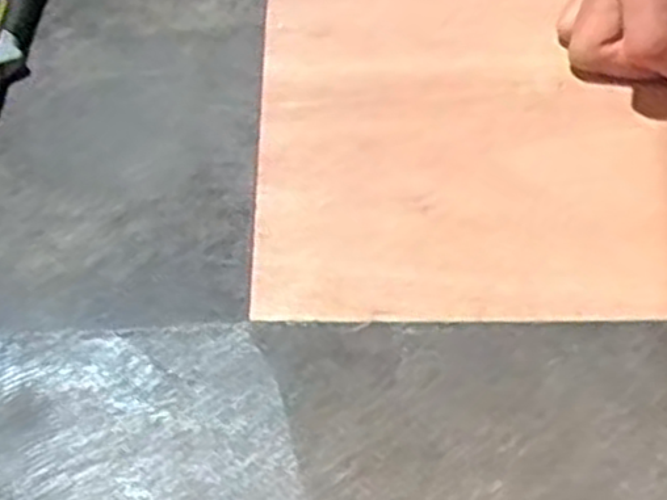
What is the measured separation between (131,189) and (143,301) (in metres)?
0.06

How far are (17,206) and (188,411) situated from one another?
13.5 cm

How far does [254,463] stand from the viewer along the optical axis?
336 millimetres

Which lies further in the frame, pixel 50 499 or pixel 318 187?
pixel 318 187

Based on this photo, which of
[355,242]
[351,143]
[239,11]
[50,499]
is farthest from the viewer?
[239,11]

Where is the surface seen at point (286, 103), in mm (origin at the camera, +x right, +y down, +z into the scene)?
(-22, -69, 466)

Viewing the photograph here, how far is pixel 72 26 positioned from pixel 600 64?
26.5 centimetres

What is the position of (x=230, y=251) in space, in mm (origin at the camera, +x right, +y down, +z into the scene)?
(-42, 1, 404)

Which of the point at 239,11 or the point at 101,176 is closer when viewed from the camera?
the point at 101,176

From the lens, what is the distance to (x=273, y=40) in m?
0.49

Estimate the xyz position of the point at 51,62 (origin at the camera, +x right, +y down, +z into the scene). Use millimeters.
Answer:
(-141, -94, 491)

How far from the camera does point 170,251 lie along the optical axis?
15.85 inches

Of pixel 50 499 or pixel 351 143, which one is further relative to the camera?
pixel 351 143

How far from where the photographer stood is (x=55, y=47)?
1.633 ft

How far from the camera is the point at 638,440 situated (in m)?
0.35

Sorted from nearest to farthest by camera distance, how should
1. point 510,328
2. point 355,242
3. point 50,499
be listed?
point 50,499 → point 510,328 → point 355,242

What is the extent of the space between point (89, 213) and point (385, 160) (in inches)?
5.15

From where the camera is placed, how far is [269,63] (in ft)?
1.58

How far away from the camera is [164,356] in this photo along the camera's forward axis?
361 mm

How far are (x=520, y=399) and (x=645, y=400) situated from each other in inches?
1.74

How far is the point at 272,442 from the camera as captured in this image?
0.34 metres

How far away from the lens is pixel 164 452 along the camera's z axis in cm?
34.0
